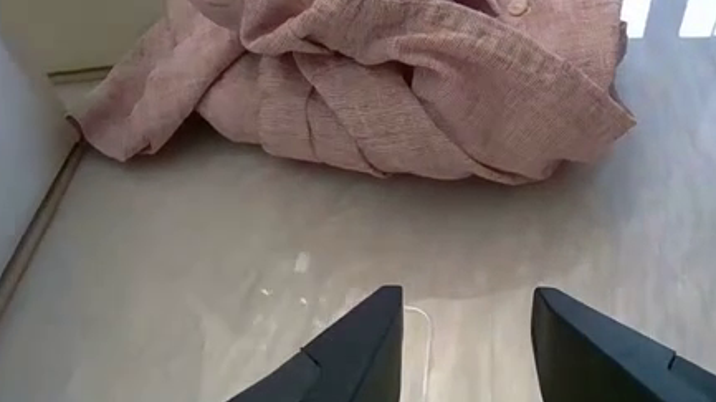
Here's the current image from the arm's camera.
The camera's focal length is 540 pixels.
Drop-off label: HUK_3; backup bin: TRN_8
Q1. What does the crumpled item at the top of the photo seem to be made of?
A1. It seems to be made of a woven fabric.

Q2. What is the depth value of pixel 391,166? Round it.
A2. Roughly 25 centimetres.

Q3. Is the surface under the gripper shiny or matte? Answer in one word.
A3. Shiny

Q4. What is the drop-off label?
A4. HUK_3

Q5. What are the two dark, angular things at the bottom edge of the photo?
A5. Gripper fingers

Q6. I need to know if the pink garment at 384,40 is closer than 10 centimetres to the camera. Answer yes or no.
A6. no

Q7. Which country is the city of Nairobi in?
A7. Kenya

